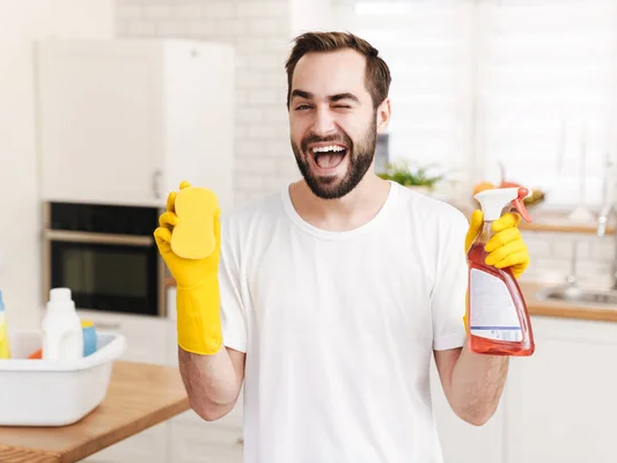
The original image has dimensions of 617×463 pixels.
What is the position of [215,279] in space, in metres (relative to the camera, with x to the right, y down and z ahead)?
(-0.17, 0.09, 1.72)

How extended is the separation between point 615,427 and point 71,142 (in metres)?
2.54

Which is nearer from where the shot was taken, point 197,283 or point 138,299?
point 197,283

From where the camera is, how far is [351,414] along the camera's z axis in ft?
5.70

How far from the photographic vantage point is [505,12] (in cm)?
451

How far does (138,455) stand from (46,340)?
197 cm

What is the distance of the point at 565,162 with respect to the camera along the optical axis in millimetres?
4416

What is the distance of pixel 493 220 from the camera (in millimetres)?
1569

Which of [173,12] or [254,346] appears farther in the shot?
[173,12]

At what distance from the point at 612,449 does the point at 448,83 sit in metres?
2.13

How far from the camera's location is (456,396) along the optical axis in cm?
175

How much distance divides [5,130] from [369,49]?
2.67 m

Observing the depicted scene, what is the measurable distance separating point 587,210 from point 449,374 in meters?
2.87

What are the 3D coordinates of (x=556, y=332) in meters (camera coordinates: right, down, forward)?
(0.81, 0.33, 3.10)

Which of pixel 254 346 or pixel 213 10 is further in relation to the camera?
pixel 213 10

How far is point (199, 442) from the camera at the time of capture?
3898 mm

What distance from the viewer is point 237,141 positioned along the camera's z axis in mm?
4502

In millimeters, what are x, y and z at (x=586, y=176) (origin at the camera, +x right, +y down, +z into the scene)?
(1301, -258, 4430)

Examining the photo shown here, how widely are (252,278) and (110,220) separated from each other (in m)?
2.45

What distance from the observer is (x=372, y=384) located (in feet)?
5.70

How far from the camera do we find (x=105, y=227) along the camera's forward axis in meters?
4.15
